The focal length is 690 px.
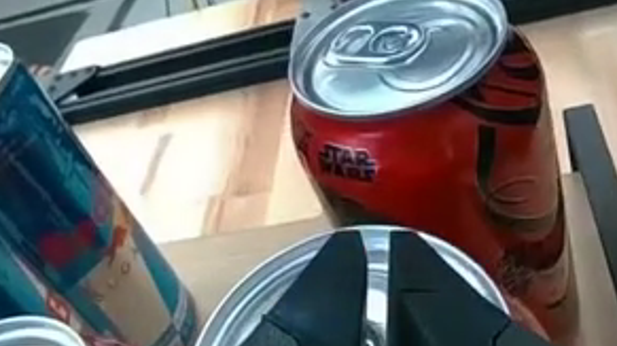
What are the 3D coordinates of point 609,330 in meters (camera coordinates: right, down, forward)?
(0.097, 0.050, 0.223)

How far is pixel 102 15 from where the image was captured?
2952 millimetres

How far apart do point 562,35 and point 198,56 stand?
36.2cm

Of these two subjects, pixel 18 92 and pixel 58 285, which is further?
pixel 58 285

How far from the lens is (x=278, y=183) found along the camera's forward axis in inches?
21.85

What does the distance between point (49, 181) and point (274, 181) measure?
0.350 metres

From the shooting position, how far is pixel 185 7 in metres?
2.759

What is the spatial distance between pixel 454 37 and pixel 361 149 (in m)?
0.035

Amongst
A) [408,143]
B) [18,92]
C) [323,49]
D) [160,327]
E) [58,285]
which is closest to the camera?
[408,143]

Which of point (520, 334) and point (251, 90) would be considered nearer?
point (520, 334)

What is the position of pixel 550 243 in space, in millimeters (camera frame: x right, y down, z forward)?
(66, 19, 188)

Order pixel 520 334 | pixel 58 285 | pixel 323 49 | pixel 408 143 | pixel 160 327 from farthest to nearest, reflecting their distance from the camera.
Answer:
pixel 160 327 → pixel 58 285 → pixel 323 49 → pixel 408 143 → pixel 520 334

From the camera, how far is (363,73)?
0.162 metres

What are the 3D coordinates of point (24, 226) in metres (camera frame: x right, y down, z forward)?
(-0.087, 0.016, 0.209)

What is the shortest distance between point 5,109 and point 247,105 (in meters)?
0.454

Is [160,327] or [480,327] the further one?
[160,327]

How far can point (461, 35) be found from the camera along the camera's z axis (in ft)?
0.528

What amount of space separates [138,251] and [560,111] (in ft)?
1.202

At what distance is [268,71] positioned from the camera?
0.660 metres

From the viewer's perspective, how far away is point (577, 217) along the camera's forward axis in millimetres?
259

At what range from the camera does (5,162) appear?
19.9cm

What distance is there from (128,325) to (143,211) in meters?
0.346

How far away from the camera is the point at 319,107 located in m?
0.160
